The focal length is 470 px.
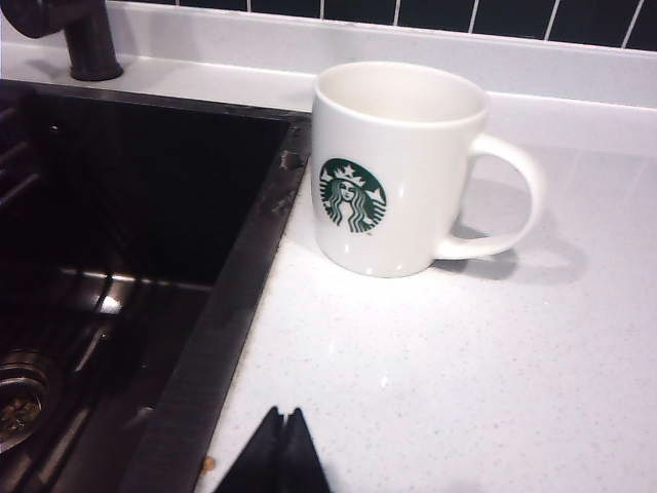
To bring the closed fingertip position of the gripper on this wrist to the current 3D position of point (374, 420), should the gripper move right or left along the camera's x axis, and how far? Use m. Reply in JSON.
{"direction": "right", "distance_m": 0.025}

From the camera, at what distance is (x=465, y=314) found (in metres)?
0.24

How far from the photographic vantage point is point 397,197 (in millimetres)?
218

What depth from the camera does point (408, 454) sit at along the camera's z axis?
0.577 ft

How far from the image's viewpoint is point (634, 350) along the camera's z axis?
224mm

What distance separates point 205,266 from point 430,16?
350 millimetres

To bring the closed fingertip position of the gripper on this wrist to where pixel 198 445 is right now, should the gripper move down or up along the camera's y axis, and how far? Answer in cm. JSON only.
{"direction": "down", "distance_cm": 3.3}

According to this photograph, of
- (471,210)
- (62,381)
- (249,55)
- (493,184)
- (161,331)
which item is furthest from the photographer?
(249,55)

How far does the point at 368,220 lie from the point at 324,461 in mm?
110

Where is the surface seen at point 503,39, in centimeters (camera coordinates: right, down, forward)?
(17.2, -20.9, 47.7)

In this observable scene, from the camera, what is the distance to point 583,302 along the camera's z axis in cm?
25.0

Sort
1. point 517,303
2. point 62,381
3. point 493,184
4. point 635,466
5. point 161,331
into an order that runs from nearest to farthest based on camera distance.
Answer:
1. point 635,466
2. point 517,303
3. point 493,184
4. point 62,381
5. point 161,331

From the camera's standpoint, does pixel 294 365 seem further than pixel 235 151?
No

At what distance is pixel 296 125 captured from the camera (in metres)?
0.40

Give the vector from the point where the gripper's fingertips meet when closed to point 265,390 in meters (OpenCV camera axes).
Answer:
(-0.020, 0.023, 0.097)

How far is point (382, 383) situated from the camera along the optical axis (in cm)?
20.0

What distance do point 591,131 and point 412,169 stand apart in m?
0.32

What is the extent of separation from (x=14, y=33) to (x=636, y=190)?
0.63 metres

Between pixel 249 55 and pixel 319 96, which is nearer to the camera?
pixel 319 96

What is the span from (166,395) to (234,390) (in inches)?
1.03

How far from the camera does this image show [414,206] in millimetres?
222

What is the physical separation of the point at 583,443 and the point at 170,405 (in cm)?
16.1

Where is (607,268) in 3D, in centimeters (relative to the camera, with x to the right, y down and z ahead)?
(15.9, 1.4, 27.4)

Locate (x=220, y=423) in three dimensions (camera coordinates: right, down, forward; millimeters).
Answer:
(-44, 68, 180)

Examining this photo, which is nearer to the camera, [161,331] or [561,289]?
[561,289]

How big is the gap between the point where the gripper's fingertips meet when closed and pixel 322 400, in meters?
0.10

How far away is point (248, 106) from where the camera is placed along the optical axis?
0.42 metres
